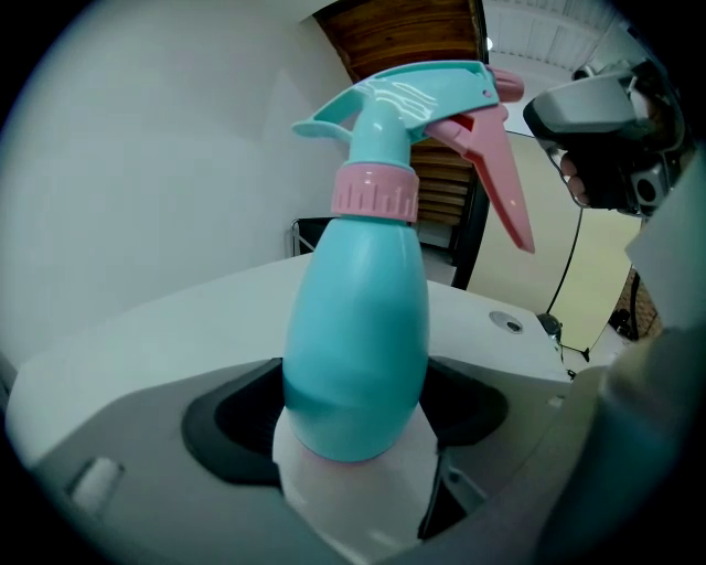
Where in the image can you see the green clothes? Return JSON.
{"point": null}
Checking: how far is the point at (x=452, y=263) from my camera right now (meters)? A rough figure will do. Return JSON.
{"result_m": 3.18}
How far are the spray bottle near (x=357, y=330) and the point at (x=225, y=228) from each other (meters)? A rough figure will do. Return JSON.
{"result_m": 1.08}
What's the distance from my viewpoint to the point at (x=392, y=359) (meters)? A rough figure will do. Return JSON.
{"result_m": 0.04}
